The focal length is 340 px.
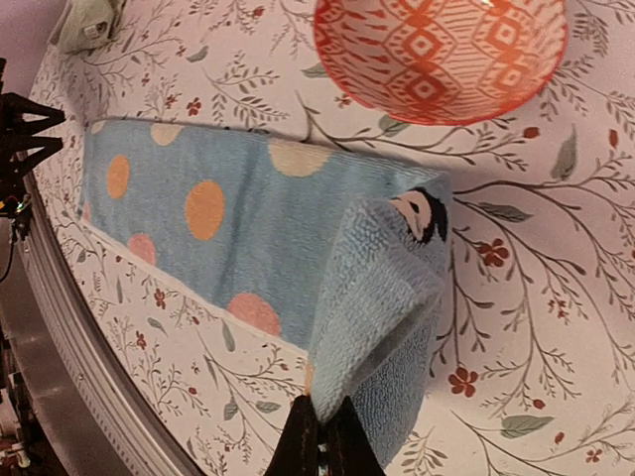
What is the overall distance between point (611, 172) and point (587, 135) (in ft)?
0.077

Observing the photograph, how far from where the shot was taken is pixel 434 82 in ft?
0.531

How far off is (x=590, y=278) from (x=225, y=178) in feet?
0.768

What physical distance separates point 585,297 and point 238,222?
21.6 centimetres

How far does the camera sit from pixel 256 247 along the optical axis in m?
0.217

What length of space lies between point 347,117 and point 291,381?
0.177 m

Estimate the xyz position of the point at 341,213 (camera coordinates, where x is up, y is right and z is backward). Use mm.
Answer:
(12, 13, -191)

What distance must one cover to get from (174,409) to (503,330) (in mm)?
293

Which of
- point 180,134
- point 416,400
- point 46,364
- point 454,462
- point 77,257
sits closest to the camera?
point 416,400

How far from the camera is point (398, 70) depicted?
16.7cm

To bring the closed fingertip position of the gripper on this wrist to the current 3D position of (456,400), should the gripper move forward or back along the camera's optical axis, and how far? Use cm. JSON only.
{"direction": "forward", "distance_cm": 7.7}

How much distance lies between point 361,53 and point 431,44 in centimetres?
4.1

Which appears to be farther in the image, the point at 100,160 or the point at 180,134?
the point at 100,160

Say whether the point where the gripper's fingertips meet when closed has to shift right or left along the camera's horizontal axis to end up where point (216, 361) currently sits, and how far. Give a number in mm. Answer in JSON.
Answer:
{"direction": "left", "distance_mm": 83}

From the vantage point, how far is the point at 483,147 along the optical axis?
16.2cm

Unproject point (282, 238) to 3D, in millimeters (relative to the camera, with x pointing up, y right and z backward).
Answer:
(-2, -23, -209)

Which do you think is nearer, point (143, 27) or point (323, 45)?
point (323, 45)

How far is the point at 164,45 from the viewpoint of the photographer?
0.274 m

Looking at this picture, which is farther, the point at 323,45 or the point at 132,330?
the point at 132,330

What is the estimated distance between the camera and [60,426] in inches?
18.51

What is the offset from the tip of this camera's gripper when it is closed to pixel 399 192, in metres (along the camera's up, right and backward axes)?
(0.075, 0.041, -0.082)

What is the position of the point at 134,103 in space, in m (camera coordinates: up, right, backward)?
(0.135, -0.188, -0.292)

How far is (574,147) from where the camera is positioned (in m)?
0.140

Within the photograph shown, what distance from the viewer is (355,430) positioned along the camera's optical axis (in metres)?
0.071

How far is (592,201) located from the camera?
13.7cm

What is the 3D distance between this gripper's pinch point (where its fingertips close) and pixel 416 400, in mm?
64

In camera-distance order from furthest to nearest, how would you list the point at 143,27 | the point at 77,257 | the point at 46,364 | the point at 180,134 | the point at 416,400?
the point at 46,364
the point at 77,257
the point at 143,27
the point at 180,134
the point at 416,400
